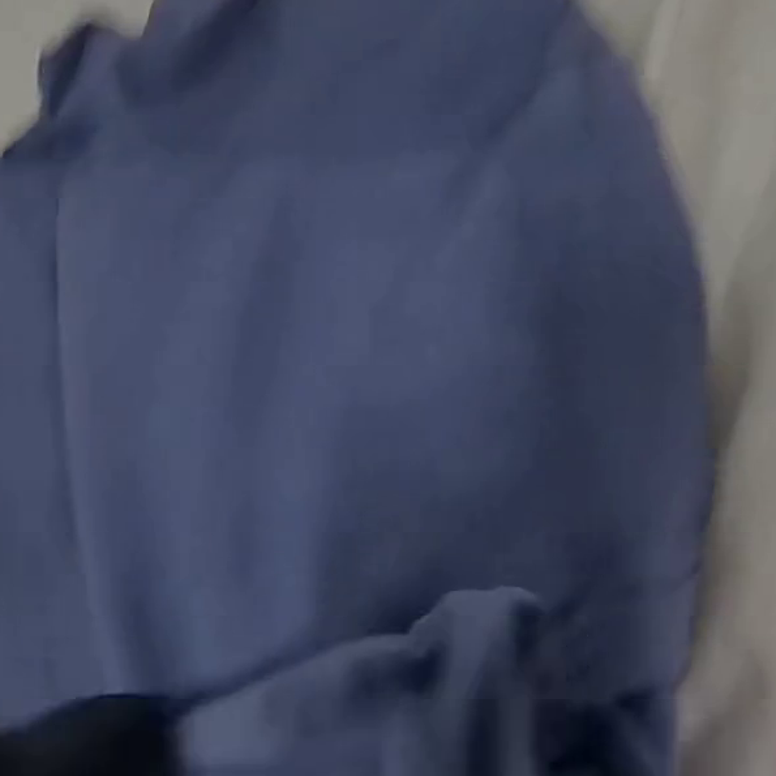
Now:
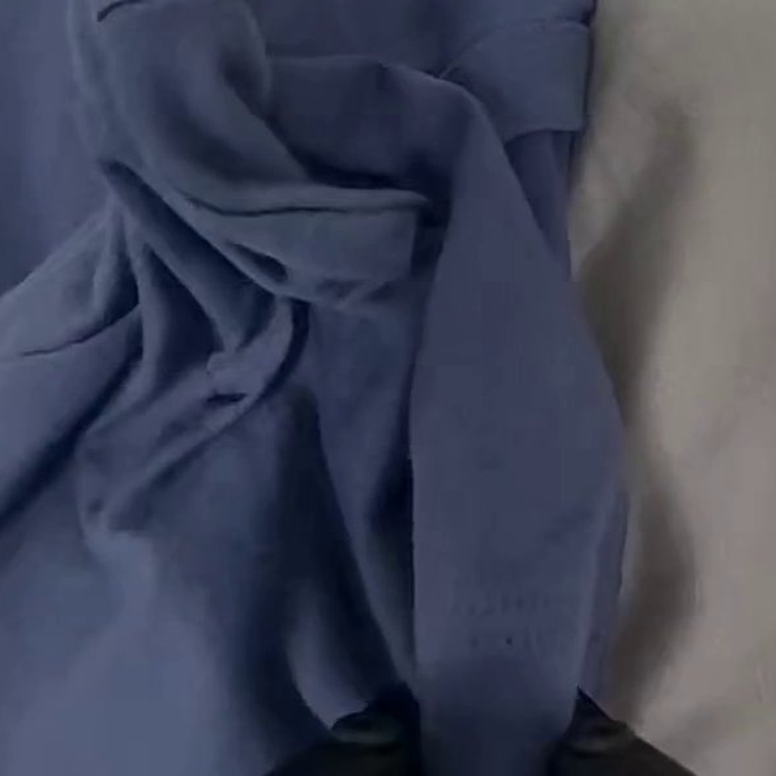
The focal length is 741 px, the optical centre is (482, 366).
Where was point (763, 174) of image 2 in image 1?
out of view
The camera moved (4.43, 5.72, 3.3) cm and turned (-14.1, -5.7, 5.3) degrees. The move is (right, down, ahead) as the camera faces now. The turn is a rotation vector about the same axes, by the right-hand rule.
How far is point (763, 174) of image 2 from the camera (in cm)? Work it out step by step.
Same point in image 1: out of view, so can't triangulate
Depth ~ 10.5 cm
